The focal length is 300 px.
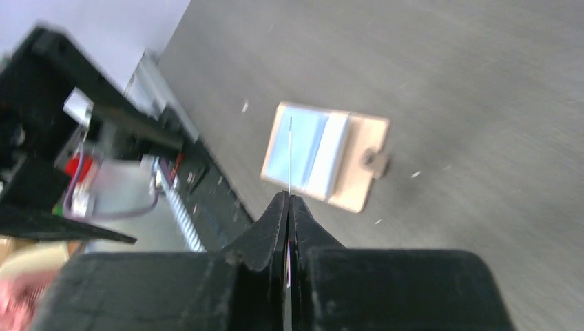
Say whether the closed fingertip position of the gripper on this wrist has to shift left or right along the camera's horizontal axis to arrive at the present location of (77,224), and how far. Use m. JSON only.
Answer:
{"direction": "left", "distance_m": 0.158}

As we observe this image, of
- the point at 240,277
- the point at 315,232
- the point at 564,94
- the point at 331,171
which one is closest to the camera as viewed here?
the point at 240,277

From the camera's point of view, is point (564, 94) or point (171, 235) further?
point (171, 235)

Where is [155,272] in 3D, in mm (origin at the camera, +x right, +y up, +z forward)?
(-15, -12, 33)

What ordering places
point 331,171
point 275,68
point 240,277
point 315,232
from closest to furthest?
1. point 240,277
2. point 315,232
3. point 331,171
4. point 275,68

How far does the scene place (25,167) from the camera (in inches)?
8.49

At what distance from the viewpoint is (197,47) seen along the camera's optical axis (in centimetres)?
57.6

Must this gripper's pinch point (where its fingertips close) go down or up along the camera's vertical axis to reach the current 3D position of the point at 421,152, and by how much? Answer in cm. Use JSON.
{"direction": "up", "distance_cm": 3.1}

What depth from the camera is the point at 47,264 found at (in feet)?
4.47

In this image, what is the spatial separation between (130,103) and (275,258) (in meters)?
0.24

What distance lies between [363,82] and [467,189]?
6.42 inches

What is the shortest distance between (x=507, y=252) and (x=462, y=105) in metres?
0.14

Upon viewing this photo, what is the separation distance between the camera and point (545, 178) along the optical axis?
23.7cm

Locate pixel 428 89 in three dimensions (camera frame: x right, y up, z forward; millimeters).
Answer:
(137, 78, 303)

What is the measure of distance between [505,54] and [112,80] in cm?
76.3

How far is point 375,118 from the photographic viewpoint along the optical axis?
33.2 cm

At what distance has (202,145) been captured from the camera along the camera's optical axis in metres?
0.52

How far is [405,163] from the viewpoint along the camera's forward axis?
1.000 feet

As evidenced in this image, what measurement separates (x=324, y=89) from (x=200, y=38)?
32.8cm

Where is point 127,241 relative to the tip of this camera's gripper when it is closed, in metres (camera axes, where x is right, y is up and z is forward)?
(-0.136, -0.046, 0.096)

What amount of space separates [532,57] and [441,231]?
0.557ft

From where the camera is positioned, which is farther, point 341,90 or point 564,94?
point 341,90

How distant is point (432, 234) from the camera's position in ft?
0.92

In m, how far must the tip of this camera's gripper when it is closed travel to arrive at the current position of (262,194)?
0.27

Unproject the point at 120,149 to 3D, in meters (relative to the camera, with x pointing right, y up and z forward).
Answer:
(-0.254, 0.025, 0.435)

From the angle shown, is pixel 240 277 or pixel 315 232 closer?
pixel 240 277

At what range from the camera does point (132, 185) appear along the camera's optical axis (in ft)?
2.12
